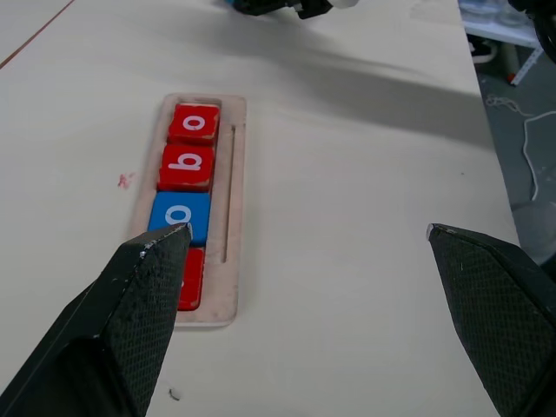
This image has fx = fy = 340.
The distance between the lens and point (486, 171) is 244 mm.
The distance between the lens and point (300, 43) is 303 mm.
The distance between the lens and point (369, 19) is 343 mm.
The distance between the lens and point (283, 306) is 174 mm.
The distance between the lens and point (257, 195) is 210 mm.
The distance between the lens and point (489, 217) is 220 mm.
